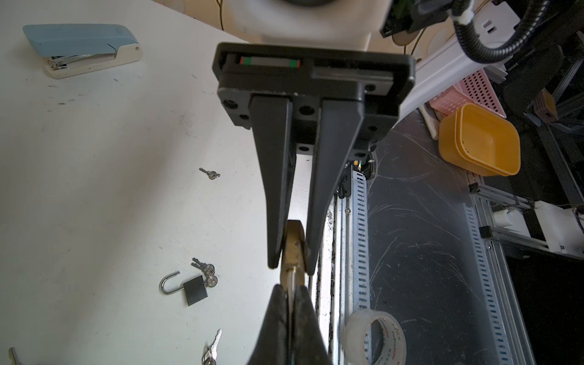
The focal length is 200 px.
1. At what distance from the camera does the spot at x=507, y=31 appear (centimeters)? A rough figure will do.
26 cm.
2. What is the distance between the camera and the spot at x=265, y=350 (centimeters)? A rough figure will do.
6 cm from the camera.
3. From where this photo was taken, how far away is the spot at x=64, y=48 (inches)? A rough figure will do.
About 13 in from the camera.
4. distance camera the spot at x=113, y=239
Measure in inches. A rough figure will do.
Depth: 12 in.
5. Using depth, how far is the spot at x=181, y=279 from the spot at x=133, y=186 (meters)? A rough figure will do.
Around 0.17 m, point to point.
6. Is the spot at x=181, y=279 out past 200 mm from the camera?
Yes
